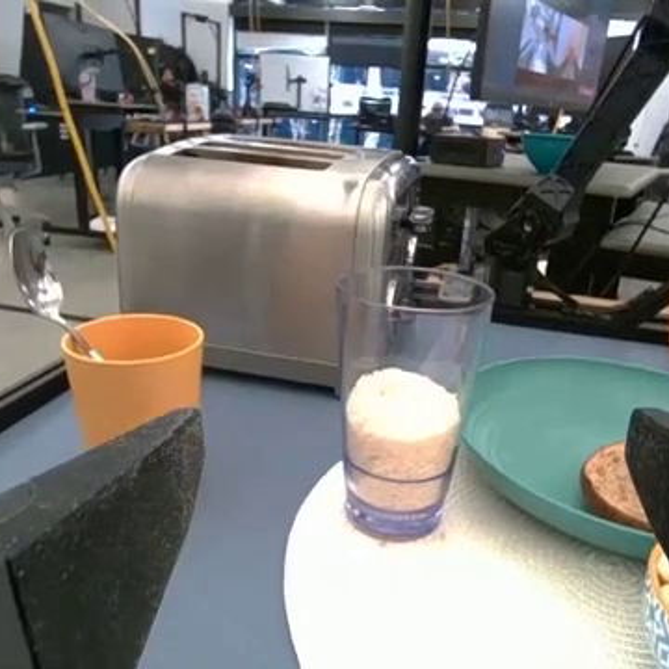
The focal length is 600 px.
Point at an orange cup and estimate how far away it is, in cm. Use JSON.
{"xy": [131, 387], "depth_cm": 34.1}
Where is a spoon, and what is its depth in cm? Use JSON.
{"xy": [41, 288], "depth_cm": 34.6}
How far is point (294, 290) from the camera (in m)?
0.51
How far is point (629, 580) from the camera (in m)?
0.35
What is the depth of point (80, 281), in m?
3.38
